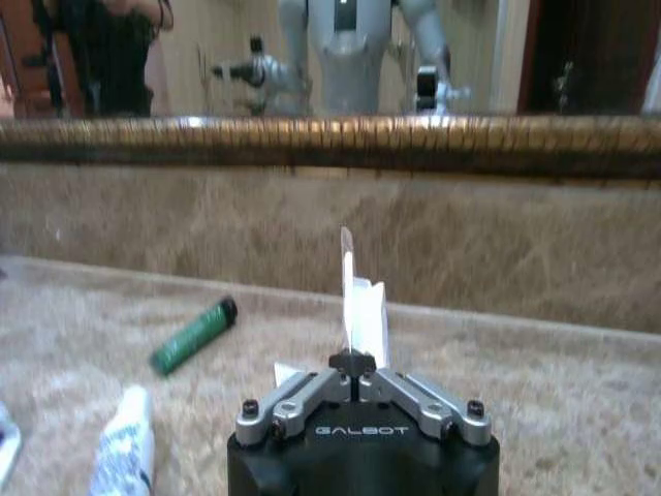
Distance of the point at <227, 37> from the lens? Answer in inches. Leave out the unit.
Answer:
101.5
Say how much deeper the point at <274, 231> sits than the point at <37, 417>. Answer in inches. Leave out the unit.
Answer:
5.6
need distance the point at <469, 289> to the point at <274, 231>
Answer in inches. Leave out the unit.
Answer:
10.0
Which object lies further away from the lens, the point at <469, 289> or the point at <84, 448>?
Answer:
point at <469, 289>
